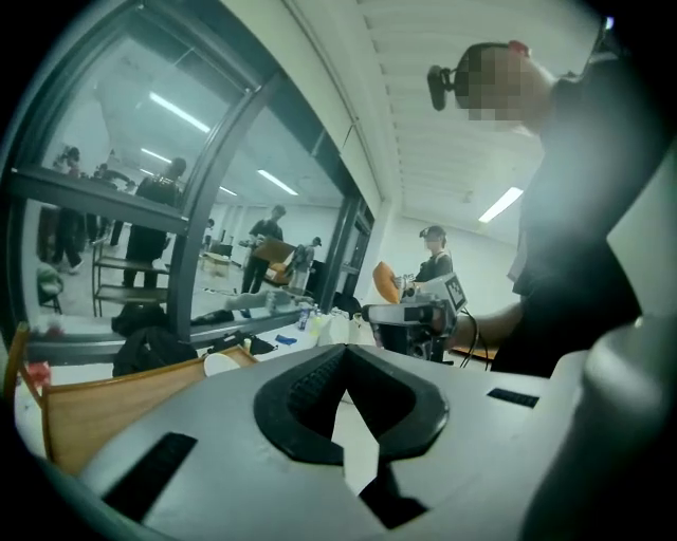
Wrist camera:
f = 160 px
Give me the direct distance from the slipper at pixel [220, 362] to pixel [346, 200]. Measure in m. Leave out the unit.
2.229
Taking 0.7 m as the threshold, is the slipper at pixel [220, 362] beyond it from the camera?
nope
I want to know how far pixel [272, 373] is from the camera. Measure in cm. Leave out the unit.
6.6
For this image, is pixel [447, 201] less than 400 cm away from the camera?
yep
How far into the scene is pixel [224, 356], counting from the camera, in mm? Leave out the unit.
414
